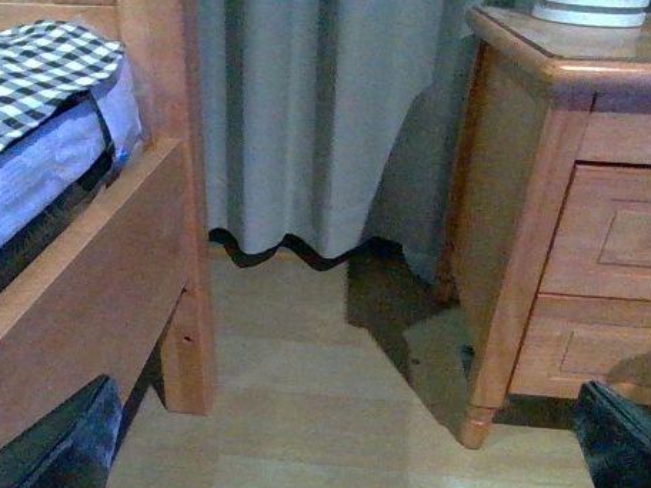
Q1. What is the distance between the spot at [586, 247] and the spot at [513, 62], measured point to point?
[A] 70.3 cm [B] 21.1 cm [C] 38.5 cm [D] 11.5 cm
A1. [B]

Q2. What is the distance between the spot at [636, 131] and the spot at [146, 113], measured point to point?
[A] 44.9 cm [B] 23.3 cm
A2. [A]

Q3. What is the distance between the spot at [616, 307] and the spot at [591, 213], measured point to point?
[A] 11.8 cm [B] 6.4 cm [C] 3.5 cm
A3. [A]

